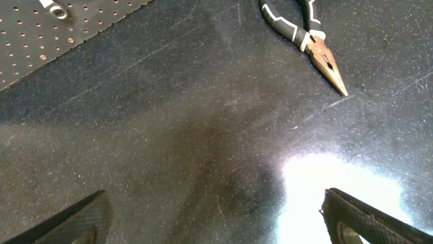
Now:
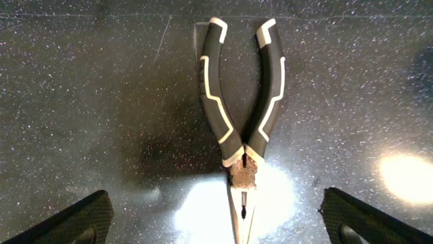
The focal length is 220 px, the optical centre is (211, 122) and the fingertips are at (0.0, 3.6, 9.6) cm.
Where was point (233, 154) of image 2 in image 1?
[304, 38]
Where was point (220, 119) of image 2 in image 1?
[286, 25]
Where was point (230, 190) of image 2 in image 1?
[313, 58]
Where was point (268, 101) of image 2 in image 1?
[308, 5]
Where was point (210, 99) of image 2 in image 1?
[277, 20]
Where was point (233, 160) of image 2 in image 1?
[305, 42]
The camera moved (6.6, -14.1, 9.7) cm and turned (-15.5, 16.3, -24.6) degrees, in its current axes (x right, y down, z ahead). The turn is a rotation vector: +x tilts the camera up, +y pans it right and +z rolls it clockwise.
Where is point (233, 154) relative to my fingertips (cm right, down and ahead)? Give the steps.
Match in image 1: (304, 38)
Lens distortion: small
With the camera's turn undone = (304, 38) rotated by (15.5, -16.3, 24.6) degrees = (283, 12)
Shift in y = 12 - 154 = -142 px
Pixels from centre = 12 - 122 = -110 px
Depth = (focal length * move down - pixels from centre * move ahead) / shift = (220 * (-14.1) - (-110) * 9.7) / (-142) = (-3102 - (-1067)) / (-142) = -2035 / (-142) = 14.3 cm
Right of the camera = (x - centre x) * depth / focal length = (233 - 211) * 14.3 / 220 = 1.4 cm
Down from the camera = (y - centre y) * depth / focal length = (154 - 122) * 14.3 / 220 = 2.1 cm
From the fingertips = (right, down, depth) - fingertips = (1.4, 2.1, 14.3) - (0.0, 3.6, 9.6) = (1.4, -1.5, 4.7) cm
Between the fingers? no
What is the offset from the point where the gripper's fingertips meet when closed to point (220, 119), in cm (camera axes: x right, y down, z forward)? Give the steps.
Match in image 1: (286, 25)
Lens distortion: small
With the camera's turn undone = (286, 25) rotated by (15.5, -16.3, 24.6) degrees = (276, -11)
Shift in y = -11 - 119 = -130 px
Pixels from centre = -11 - 122 = -133 px
Depth = (focal length * move down - pixels from centre * move ahead) / shift = (220 * (-14.1) - (-133) * 9.7) / (-130) = (-3102 - (-1290.1)) / (-130) = -1811.9 / (-130) = 13.9 cm
Right of the camera = (x - centre x) * depth / focal length = (220 - 211) * 13.9 / 220 = 0.6 cm
Down from the camera = (y - centre y) * depth / focal length = (119 - 122) * 13.9 / 220 = -0.2 cm
From the fingertips = (right, down, depth) - fingertips = (0.6, -0.2, 13.9) - (0.0, 3.6, 9.6) = (0.6, -3.8, 4.3) cm
Between the fingers? no
